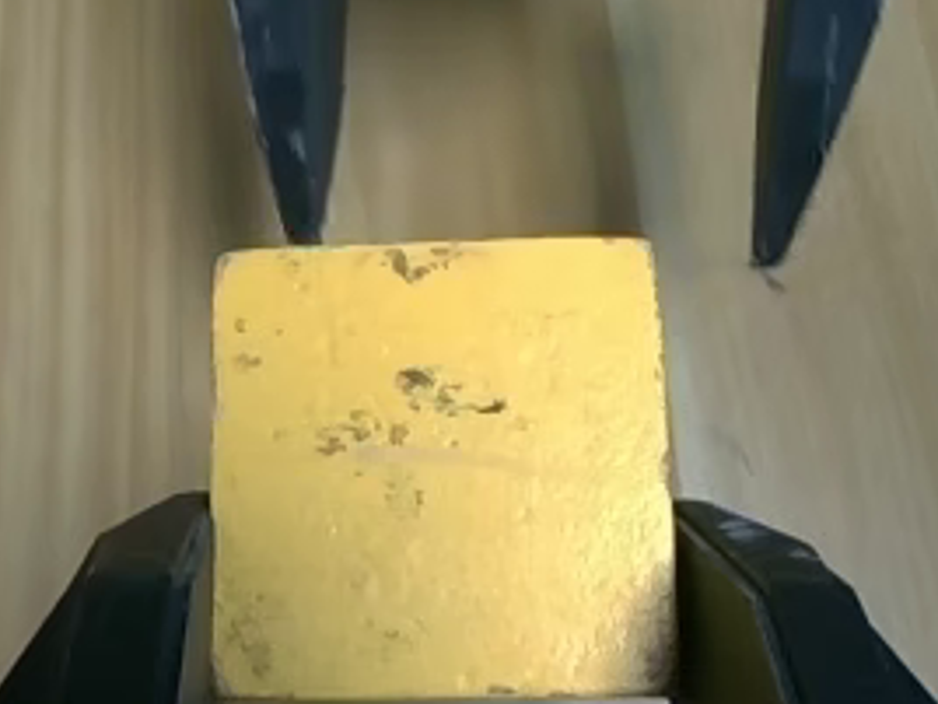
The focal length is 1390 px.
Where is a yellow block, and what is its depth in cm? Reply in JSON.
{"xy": [439, 443], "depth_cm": 11.2}
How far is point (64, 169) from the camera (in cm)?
30.3
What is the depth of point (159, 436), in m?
0.280
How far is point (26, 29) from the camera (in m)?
0.316
